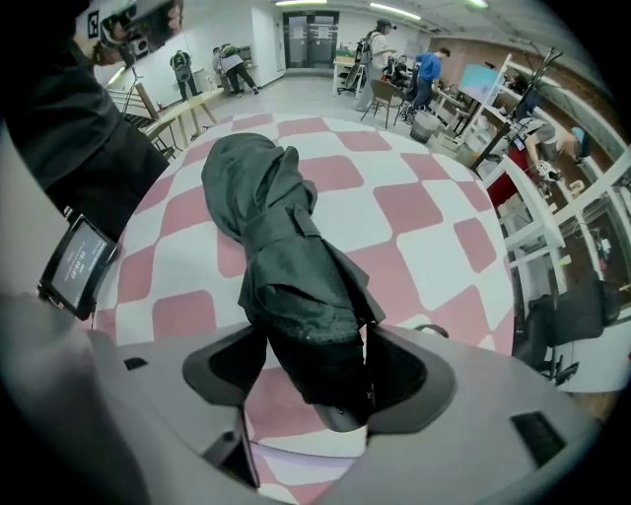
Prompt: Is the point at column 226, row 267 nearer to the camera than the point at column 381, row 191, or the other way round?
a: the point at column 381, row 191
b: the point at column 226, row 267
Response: b

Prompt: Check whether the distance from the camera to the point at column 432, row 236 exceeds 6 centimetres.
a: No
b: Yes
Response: b

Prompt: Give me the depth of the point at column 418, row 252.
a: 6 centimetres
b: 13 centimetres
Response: b

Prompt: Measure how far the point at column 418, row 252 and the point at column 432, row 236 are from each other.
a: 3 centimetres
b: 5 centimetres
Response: a

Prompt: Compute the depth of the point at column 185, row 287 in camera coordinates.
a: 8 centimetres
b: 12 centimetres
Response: b

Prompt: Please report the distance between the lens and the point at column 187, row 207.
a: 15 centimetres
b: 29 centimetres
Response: a

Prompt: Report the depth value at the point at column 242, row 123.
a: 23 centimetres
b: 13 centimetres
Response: a

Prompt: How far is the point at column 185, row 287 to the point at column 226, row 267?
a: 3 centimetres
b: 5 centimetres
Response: b

